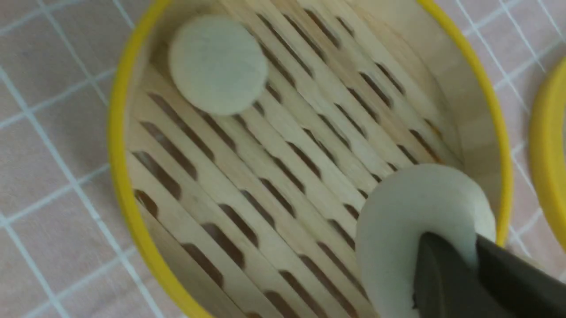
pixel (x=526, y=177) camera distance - 33.3 cm.
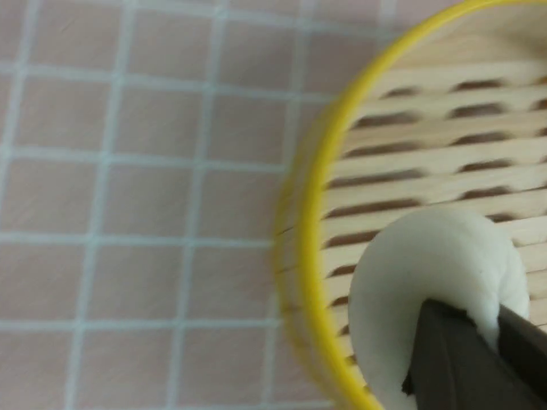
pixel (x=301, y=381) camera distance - 27.6 cm.
